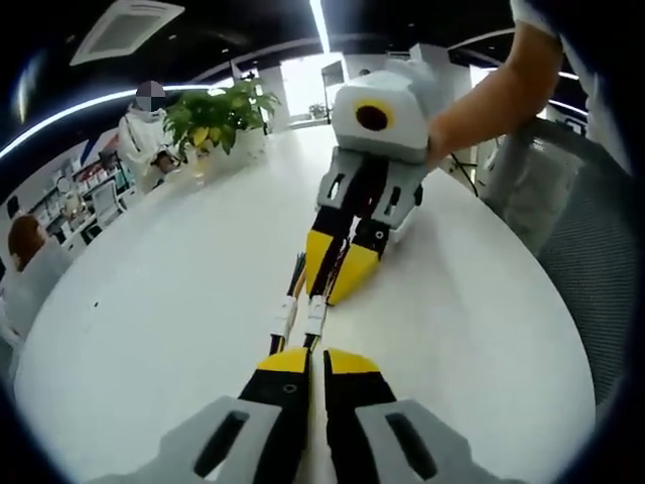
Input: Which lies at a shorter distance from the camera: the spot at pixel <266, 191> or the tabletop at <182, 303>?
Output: tabletop at <182, 303>
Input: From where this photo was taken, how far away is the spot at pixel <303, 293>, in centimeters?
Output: 16.6
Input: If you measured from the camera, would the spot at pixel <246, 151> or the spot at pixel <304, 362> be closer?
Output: spot at pixel <304, 362>
